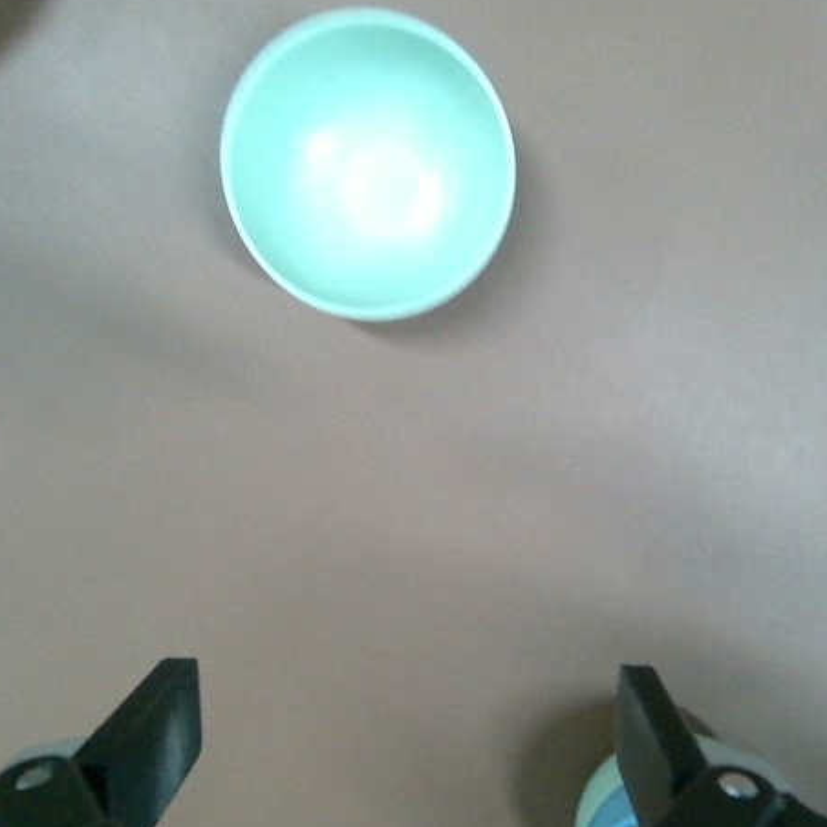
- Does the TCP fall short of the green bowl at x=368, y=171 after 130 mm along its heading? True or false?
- true
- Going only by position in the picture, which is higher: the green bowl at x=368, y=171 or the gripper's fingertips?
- the green bowl at x=368, y=171
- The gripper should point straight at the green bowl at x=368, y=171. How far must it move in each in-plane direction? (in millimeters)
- left: 35 mm, up: 181 mm
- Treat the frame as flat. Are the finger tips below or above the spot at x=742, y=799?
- above
